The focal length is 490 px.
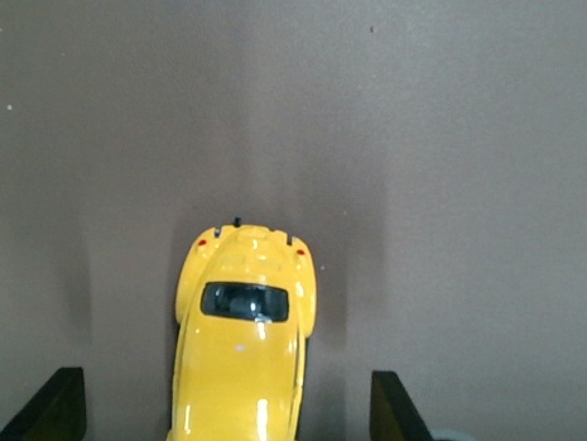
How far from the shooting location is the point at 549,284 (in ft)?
0.592

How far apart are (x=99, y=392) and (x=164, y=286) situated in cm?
4.6

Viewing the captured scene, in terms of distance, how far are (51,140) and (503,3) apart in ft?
0.545

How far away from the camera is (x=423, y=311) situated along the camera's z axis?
0.178 meters

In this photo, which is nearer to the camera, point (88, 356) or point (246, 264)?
point (246, 264)

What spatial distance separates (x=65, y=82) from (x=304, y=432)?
0.151 m

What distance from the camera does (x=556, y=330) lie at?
182 millimetres

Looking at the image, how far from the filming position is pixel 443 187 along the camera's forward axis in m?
0.176

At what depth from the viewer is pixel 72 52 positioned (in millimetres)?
165

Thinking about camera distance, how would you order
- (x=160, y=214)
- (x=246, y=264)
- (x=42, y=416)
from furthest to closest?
(x=160, y=214) → (x=246, y=264) → (x=42, y=416)

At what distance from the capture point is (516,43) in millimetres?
173

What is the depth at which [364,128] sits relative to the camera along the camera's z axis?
172 millimetres

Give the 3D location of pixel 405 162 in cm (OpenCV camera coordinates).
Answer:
(3.9, -2.1, 17.4)

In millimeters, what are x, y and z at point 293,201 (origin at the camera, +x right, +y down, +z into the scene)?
(0, -7, 173)

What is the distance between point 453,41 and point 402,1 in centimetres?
2.3

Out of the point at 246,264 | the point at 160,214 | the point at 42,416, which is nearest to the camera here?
the point at 42,416

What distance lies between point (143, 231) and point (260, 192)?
0.044 m

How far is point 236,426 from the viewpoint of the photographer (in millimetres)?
141

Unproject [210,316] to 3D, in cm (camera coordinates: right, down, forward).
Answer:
(-2.5, 2.8, 14.3)

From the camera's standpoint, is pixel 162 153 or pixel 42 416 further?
pixel 162 153

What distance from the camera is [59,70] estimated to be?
0.165 m

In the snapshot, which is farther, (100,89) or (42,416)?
(100,89)
